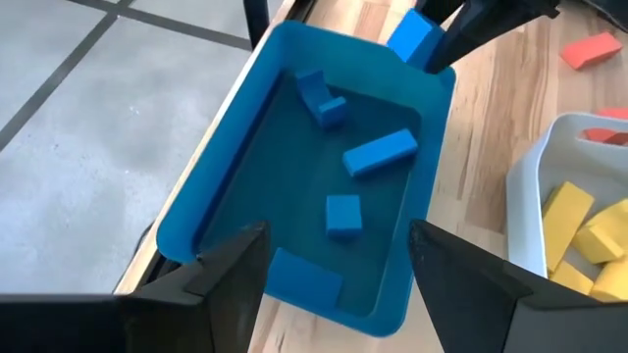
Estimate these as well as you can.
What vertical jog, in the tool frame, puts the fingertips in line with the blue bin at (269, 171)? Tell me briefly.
Shift 4.8 centimetres down.
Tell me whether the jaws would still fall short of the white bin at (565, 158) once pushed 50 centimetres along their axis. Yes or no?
No.
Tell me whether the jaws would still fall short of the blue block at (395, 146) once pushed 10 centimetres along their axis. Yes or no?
Yes.
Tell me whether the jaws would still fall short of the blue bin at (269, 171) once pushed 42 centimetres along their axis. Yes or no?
No.
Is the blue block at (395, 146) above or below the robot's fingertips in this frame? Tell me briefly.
The blue block at (395, 146) appears above the robot's fingertips in the frame.
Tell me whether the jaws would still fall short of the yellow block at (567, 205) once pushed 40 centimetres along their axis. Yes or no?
No.
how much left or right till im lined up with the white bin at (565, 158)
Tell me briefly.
Roughly 23.2 centimetres to the right.
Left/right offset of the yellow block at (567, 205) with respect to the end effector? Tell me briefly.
Probably 22.4 centimetres to the right.
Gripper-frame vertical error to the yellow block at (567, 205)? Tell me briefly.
Move the gripper 6.8 centimetres down.
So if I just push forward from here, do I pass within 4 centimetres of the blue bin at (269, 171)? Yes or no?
No.
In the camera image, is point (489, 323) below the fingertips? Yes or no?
Yes.
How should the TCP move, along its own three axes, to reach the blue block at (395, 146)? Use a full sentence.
It's 6.9 centimetres to the right, 2.3 centimetres down and 21.6 centimetres forward in the gripper's frame.
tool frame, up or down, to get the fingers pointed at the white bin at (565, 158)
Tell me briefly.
Move the gripper down.
